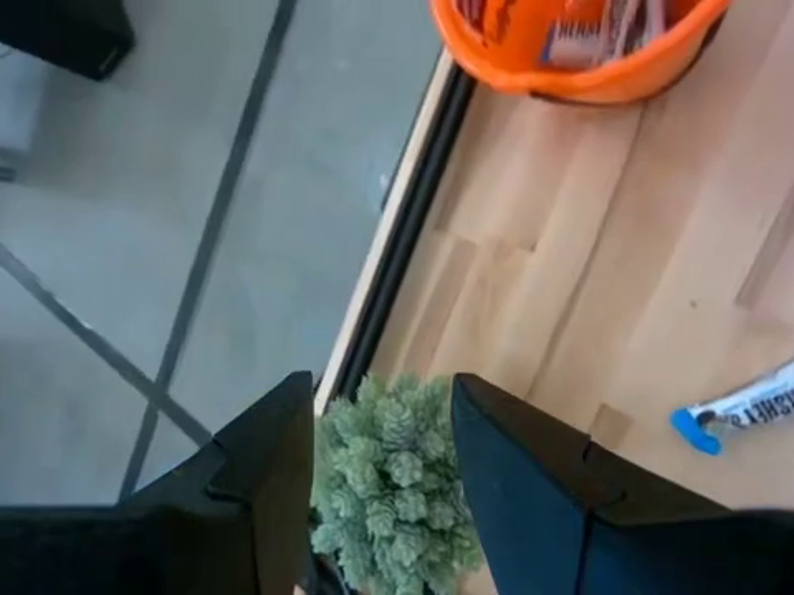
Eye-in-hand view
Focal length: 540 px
Left or right of the gripper: the potted plant seen at (394, 531)?
A) right
B) left
A
In a straight line, how far is the orange basket seen at (493, 30) from the fingertips?
A) 0.040 m
B) 0.170 m
C) 0.350 m
D) 0.083 m
C
Does the robot need to move its hand up or down, as its camera sees things, to point at the potted plant seen at (394, 531)?
A) up
B) down
B
How far forward of the tool tip is the potted plant seen at (394, 531), along the tool axis?
A) 0.235 m
B) 0.164 m
B
